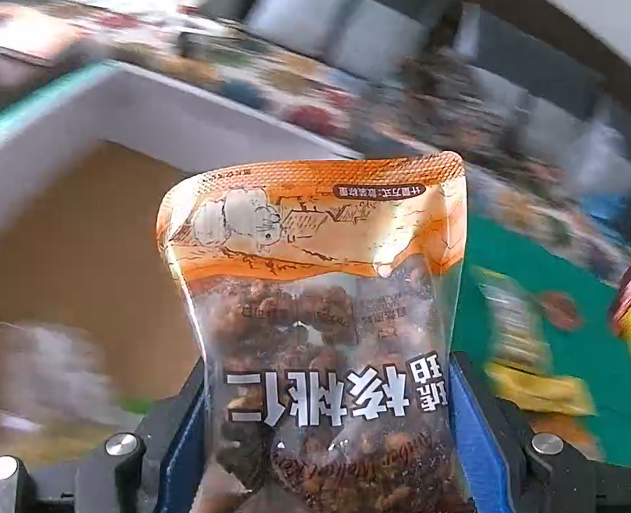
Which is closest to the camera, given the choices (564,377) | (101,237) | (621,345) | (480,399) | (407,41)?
(480,399)

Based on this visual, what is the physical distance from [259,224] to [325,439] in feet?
0.176

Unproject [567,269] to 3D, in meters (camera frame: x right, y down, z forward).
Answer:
(0.496, 0.027, 0.748)

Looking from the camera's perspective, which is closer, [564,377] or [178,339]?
[178,339]

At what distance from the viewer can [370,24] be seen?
118.7cm

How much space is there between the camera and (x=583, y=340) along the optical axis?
58.7cm

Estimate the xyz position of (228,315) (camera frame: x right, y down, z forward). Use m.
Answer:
(-0.021, 0.014, 0.101)

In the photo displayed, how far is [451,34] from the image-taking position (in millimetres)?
1292

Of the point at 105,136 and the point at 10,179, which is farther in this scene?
the point at 105,136

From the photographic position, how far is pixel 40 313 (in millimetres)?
300

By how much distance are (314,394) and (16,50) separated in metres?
0.968

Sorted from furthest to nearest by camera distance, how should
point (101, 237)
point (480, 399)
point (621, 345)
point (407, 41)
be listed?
point (407, 41) → point (621, 345) → point (101, 237) → point (480, 399)

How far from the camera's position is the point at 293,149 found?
48.5cm

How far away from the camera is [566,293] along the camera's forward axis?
0.674 meters

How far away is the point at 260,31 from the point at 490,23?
0.768 meters

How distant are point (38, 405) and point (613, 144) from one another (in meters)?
1.647

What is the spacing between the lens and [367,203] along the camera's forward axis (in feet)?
0.355

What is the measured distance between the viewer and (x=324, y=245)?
0.106 metres

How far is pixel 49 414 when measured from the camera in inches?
8.57

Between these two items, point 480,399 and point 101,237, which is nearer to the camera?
point 480,399

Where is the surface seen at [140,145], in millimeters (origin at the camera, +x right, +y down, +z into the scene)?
(-222, -139, 499)

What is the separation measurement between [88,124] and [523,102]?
1.322m
